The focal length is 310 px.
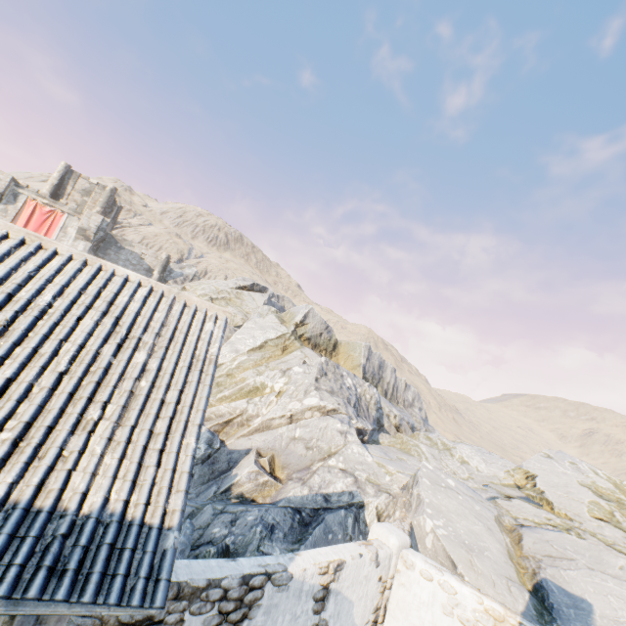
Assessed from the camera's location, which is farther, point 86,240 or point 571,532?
point 86,240

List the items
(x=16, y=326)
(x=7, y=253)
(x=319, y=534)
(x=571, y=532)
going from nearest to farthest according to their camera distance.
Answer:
(x=16, y=326), (x=7, y=253), (x=319, y=534), (x=571, y=532)

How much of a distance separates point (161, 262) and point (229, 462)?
2875 centimetres

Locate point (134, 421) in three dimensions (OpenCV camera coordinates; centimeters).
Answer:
(-210, 127, 368)

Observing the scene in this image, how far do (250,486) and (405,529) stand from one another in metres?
5.86

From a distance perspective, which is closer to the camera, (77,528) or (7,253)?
(77,528)

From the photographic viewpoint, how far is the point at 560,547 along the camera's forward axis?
8.38 metres

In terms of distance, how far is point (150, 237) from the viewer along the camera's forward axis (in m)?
72.1

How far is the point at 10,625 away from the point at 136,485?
4.19ft

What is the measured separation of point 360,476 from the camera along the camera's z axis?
11336 mm

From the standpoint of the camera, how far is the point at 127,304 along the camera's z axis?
15.2 feet

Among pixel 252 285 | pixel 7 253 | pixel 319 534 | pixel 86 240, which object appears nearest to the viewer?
pixel 7 253

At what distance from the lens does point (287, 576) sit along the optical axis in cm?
486

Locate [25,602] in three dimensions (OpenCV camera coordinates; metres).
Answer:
(-2.27, 2.29, 2.48)

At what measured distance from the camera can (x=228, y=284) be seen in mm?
38156

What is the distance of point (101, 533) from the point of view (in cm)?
291

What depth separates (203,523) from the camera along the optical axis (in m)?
9.56

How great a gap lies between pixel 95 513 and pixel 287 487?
949 cm

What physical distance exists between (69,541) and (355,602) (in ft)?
18.0

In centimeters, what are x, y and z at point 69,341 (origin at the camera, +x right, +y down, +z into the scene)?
(-302, 36, 388)

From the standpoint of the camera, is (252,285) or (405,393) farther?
(252,285)

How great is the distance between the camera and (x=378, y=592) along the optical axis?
20.6 feet

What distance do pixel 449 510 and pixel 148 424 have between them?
30.5 feet
